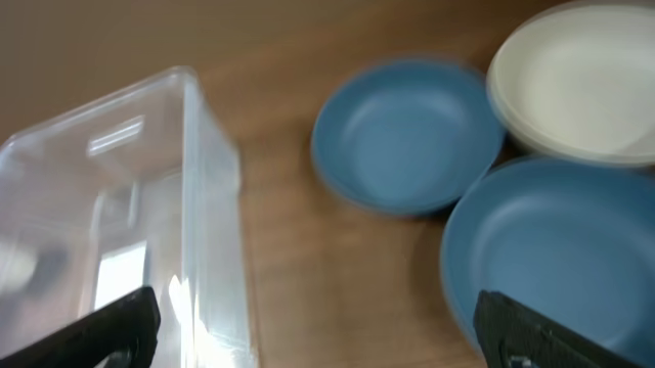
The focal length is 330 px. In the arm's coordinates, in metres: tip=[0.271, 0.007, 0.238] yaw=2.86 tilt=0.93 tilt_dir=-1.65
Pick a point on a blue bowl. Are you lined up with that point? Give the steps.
Blue bowl: pixel (407, 136)
Spot straight below the gripper: (392, 337)
Offset right in the picture ≈ 0.037 m
Offset up in the picture ≈ 0.216 m
Picture right, in the arm's axes = (cos(yaw), sin(yaw)) = (cos(2.86), sin(2.86)) = (-0.961, 0.278)
Picture up, in the arm's axes = (-sin(yaw), cos(yaw)) = (-0.278, -0.961)
Move = offset right · picture right + offset up · picture up = 0.037 · (-0.961, 0.278) + 0.216 · (-0.278, -0.961) = (-0.096, -0.197) m
Target = tip + move = (0.271, 0.007) + (-0.096, -0.197) = (0.175, -0.190) m
Length of the move = √((-0.096)² + (-0.197)²) = 0.219 m
Lined up (within 0.02 m)? 0.219 ≥ 0.02, so no
